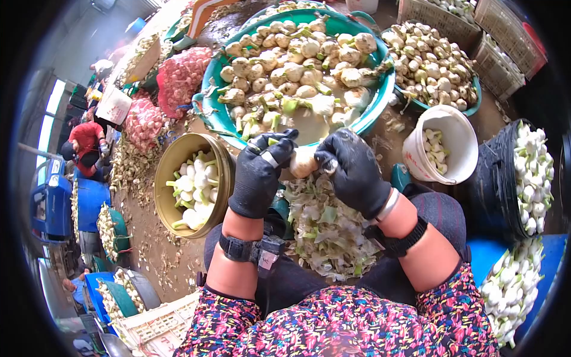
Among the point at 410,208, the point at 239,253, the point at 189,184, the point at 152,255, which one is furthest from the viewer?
the point at 152,255

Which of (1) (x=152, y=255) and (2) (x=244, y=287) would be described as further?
(1) (x=152, y=255)

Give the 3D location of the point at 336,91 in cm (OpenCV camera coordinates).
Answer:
(12.9, -22.3, 42.2)

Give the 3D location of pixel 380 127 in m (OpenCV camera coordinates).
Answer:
(0.397, -0.216, 0.677)

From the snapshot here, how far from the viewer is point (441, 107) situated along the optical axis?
0.421 metres

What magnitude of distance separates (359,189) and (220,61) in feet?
1.948

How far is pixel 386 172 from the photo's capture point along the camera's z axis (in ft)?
2.140

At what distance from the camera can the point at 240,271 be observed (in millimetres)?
253

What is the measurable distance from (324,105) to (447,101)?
553 mm

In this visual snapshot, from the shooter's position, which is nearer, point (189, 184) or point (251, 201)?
point (251, 201)

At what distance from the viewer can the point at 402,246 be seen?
196 millimetres

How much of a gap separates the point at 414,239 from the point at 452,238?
107mm

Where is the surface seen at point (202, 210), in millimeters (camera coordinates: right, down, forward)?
(-263, 100, 536)

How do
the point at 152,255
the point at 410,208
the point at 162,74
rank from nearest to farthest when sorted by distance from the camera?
the point at 410,208
the point at 162,74
the point at 152,255

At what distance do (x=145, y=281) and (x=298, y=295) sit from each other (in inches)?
47.54

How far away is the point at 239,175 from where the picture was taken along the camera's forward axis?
0.845 ft

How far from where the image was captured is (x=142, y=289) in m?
0.749

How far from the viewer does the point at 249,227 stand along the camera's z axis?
26.6cm

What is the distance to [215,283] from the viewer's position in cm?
24.6

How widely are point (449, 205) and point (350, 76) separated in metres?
0.351

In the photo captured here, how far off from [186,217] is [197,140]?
25.7 centimetres

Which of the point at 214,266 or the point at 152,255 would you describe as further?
the point at 152,255

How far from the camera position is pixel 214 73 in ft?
1.626
